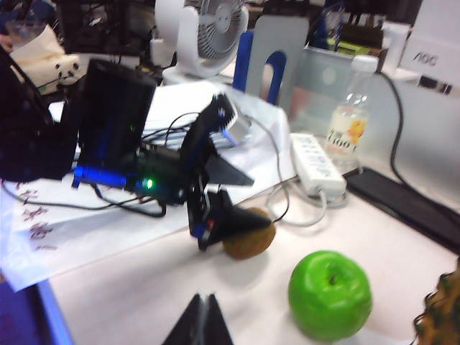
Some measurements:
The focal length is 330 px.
* **the pineapple up/down offset (gripper frame) (millimeters; use signs: + is up):** -109
* **the apple from gripper fingertips (millimeters):** 232
* **L/R offset from the jaws to the pineapple (millimeters; count right as positive):** +137
* **the pineapple forward distance from tips along the gripper's pointing direction (millimeters):** 66
